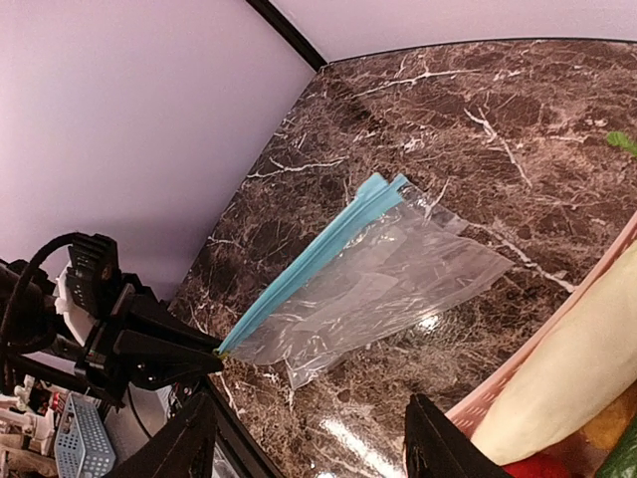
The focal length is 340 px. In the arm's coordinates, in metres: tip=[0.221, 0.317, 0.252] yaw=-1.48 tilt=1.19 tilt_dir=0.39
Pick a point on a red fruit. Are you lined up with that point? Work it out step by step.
Red fruit: at (540, 465)
Where the gripper would land if lowered straight down: (474, 428)
Offset right in the picture ≈ 0.057 m
Offset up in the picture ≈ -0.040 m
Picture right, in the arm's axes = (cos(yaw), sin(yaw)) = (cos(-1.48), sin(-1.48)) = (0.091, -0.996)
Picture up, in the arm's axes = (-sin(yaw), cos(yaw)) = (0.996, 0.091)
Move = offset right × picture right + offset up × picture up = 0.057 × (0.091, -0.996) + (-0.040) × (0.996, 0.091) = (-0.035, -0.060) m
Target = tip + move = (0.221, 0.317) + (-0.035, -0.060) = (0.186, 0.257) m
Distance to move = √((-0.035)² + (-0.060)²) = 0.069 m
Lined up (within 0.02 m)? 0.069 ≥ 0.02, so no
